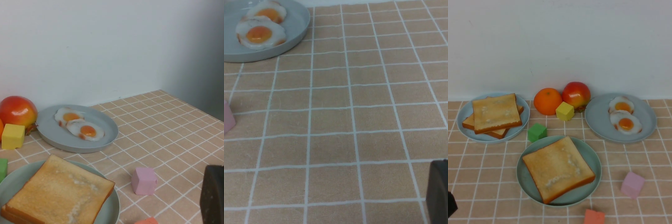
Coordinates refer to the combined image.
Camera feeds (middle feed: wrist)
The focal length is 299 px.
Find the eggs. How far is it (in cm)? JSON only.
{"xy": [259, 33], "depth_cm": 45.5}
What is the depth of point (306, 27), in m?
0.452
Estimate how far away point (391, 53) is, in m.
0.420
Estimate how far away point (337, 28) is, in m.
0.482
